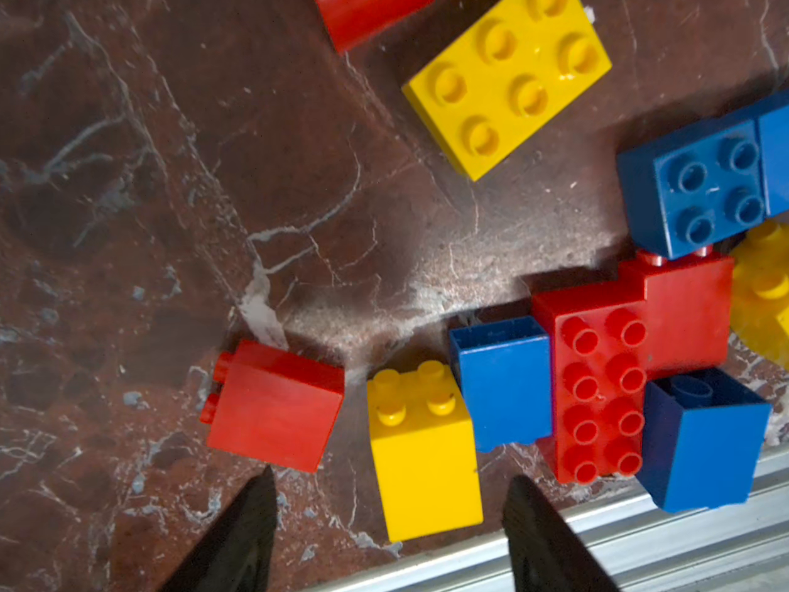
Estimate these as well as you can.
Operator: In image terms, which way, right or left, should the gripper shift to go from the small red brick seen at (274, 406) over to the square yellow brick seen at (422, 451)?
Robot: Right
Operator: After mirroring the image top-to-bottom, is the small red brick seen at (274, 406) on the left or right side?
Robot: Left
